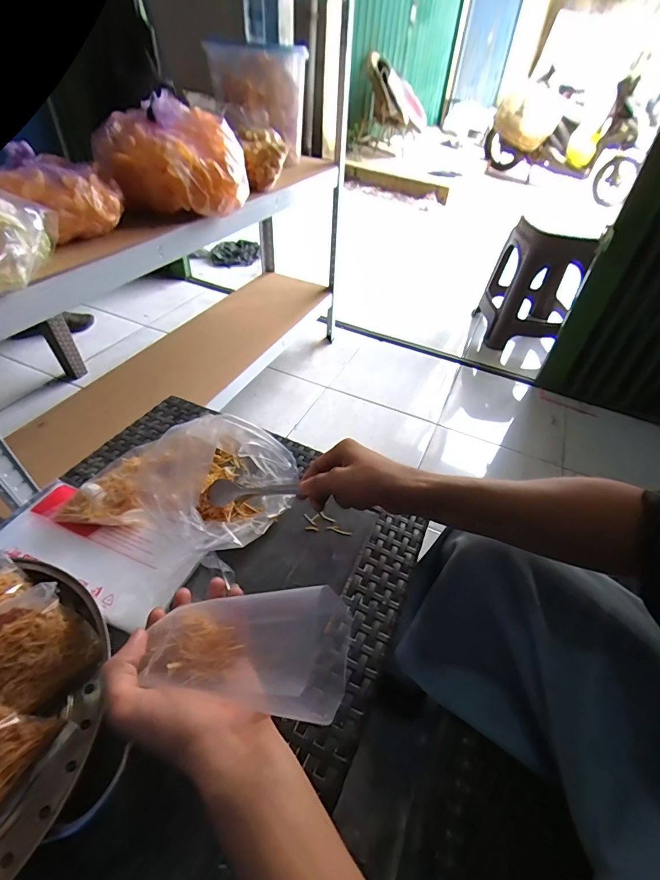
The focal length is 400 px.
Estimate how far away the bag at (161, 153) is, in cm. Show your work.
Edges: (92, 154), (244, 155)
Actual size: about 28.6 cm
Apparent size = sqrt((244 - 92)^2 + (155 - 154)^2) = 152 px
Depth = focal length * actual size / apparent size = 400 * 28.6 / 152 = 75.3 cm
